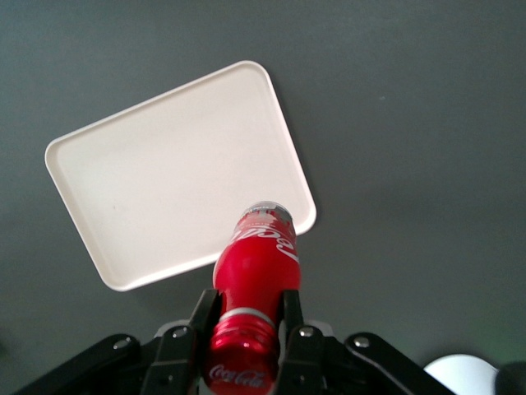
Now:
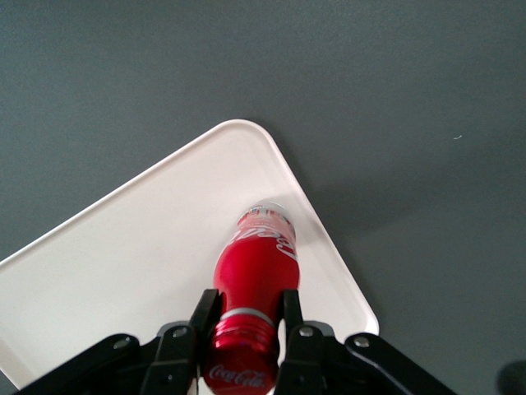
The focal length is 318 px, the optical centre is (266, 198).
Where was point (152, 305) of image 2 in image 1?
[170, 172]
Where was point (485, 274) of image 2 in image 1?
[384, 188]
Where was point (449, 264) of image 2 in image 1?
[362, 177]
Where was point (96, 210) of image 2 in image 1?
[149, 102]
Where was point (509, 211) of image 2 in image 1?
[403, 148]
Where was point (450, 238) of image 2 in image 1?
[365, 159]
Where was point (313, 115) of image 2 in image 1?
[293, 66]
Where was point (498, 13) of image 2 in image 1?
[407, 25]
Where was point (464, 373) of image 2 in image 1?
[364, 256]
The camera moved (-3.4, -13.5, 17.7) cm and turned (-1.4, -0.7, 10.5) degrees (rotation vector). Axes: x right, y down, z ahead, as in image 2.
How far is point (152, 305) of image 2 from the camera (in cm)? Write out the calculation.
Match in image 1: (170, 172)
Lens distortion: small
Without the rotation = (170, 172) rotated by (1.4, 0.7, -10.5) degrees = (170, 182)
Disparity in y = 182 − 305 = -123 px
Pixels from centre = 182 − 198 = -16 px
Depth = (focal length × move down − pixels from centre × move ahead) / disparity = (318 × (-13.5) − (-16) × 17.7) / (-123) = (-4293 − (-283.2)) / (-123) = -4009.8 / (-123) = 32.6 cm
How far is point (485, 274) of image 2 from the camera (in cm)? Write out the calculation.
Match in image 1: (384, 188)
Lens distortion: small
Without the rotation = (384, 188) rotated by (1.4, 0.7, -10.5) degrees = (384, 158)
Disparity in y = 158 − 274 = -116 px
Pixels from centre = 158 − 198 = -40 px
Depth = (focal length × move down − pixels from centre × move ahead) / disparity = (318 × (-13.5) − (-40) × 17.7) / (-116) = (-4293 − (-708)) / (-116) = -3585 / (-116) = 30.9 cm
